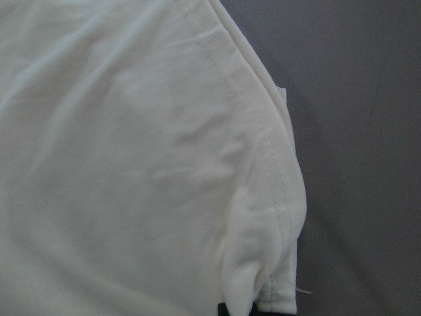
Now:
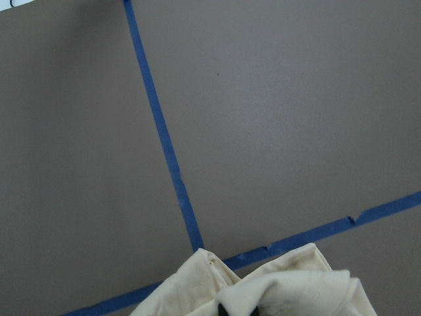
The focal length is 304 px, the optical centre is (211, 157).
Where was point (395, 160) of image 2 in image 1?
out of view
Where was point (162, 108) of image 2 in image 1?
out of view
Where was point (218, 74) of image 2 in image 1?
out of view
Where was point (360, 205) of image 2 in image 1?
out of view
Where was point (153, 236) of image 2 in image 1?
out of view
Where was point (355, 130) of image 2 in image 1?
out of view
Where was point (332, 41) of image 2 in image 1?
out of view
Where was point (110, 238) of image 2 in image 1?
out of view
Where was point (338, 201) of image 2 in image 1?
out of view
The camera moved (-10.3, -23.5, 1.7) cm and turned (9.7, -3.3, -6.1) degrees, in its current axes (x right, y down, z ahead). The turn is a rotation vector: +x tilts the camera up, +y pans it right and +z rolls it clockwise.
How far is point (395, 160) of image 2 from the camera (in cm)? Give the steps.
Same point in image 1: out of view, so can't triangulate
Estimated depth ~ 26.8 cm
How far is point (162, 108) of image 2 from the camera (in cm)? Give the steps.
Same point in image 1: out of view, so can't triangulate
Estimated depth ~ 31.6 cm
